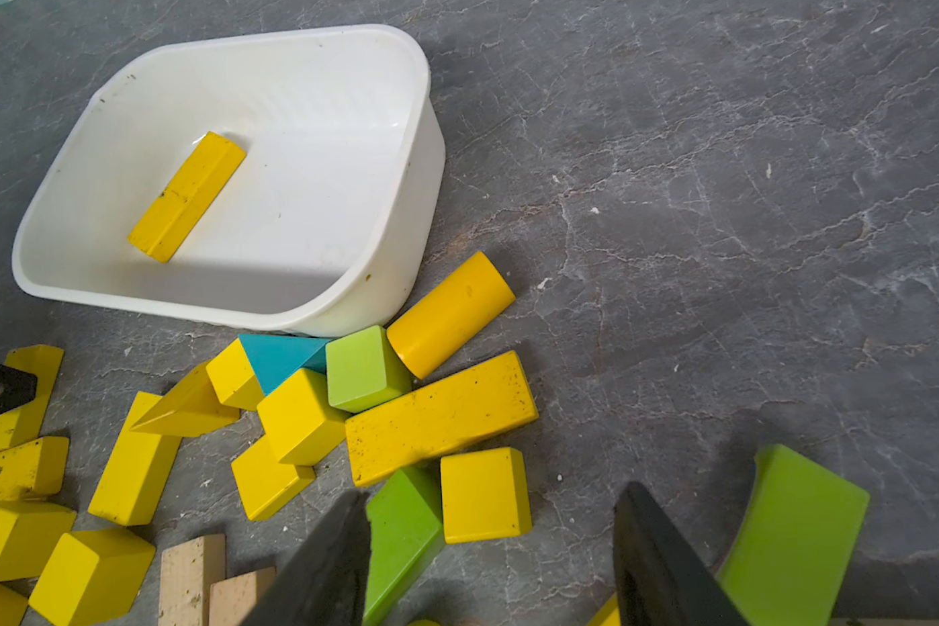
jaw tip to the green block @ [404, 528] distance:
10 centimetres
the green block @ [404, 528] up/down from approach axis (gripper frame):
down 8 centimetres
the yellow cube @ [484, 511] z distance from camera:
18 centimetres
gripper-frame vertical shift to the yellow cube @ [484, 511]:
down 7 centimetres
